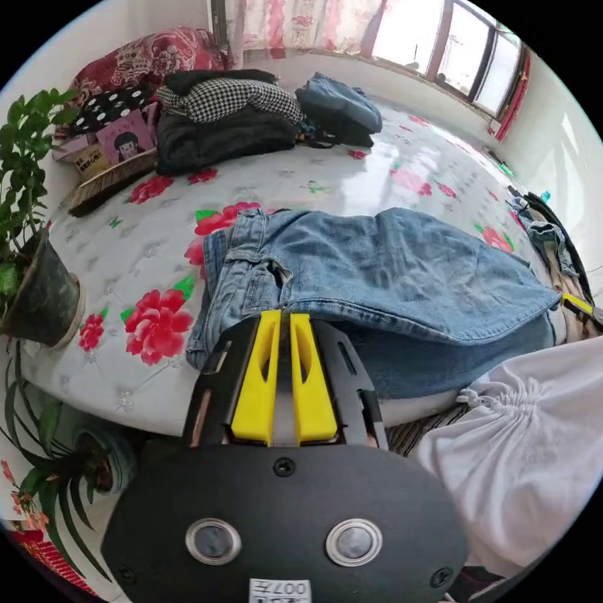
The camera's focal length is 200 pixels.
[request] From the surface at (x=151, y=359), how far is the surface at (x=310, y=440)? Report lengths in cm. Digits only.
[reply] 32.6
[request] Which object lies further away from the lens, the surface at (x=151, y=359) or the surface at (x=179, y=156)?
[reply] surface at (x=179, y=156)
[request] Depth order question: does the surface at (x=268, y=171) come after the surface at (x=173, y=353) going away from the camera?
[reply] yes
